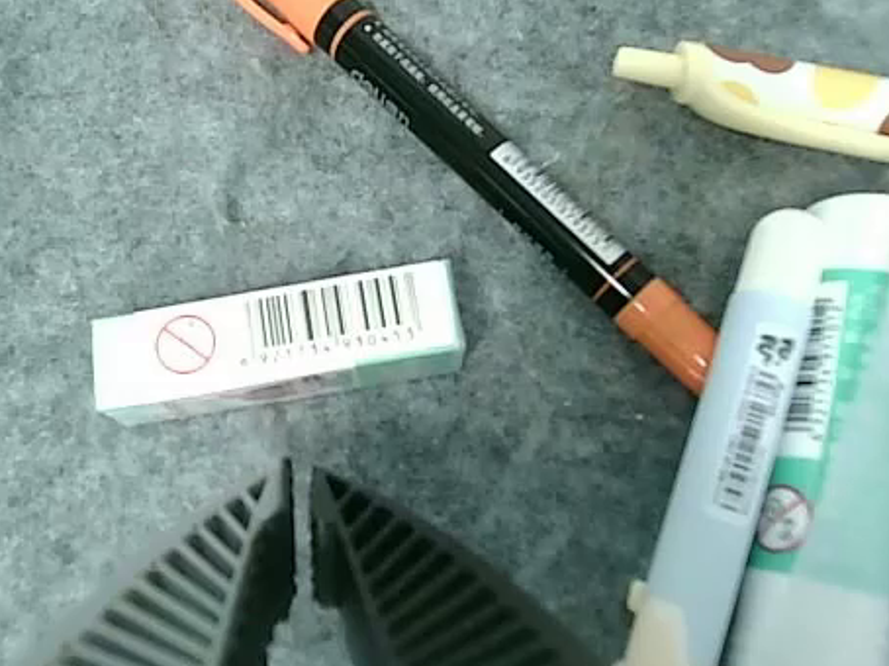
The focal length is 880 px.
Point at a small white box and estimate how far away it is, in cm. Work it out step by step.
Pixel: (318, 337)
Edge pixels: (95, 374), (456, 314)
Span in pixels = sqrt((456 - 95)^2 + (374 - 314)^2) = 366 px
Real span: about 5.9 cm
Depth = focal length * real span / span in pixels = 880 * 5.9 / 366 = 14.2 cm
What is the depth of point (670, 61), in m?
0.160
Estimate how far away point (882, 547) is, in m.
0.125
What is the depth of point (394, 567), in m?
0.109
